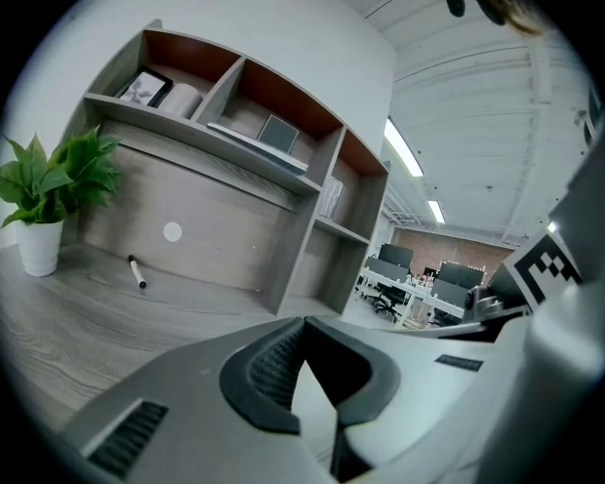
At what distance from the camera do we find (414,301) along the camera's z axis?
191.0cm

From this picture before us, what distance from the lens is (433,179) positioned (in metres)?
2.19

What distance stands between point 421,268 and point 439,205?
2252mm

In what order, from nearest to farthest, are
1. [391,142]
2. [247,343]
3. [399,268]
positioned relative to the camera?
1. [247,343]
2. [391,142]
3. [399,268]

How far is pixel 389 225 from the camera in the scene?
467.0 centimetres

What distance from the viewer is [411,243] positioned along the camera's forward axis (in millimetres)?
4222

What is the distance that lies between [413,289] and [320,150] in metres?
2.32

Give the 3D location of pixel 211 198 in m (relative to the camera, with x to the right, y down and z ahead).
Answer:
(-0.240, -0.113, 0.343)

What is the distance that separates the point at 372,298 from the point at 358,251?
3.52 meters

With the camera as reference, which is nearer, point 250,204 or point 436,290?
point 250,204

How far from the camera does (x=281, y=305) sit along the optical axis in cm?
35.2

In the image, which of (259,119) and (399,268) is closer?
(259,119)

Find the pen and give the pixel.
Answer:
(138, 273)

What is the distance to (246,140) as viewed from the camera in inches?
8.89

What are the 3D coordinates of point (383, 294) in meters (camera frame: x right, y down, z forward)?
(1.681, 1.089, 2.727)

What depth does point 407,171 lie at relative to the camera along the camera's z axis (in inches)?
92.20

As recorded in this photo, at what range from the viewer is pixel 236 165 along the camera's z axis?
334mm

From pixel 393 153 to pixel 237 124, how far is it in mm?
2797
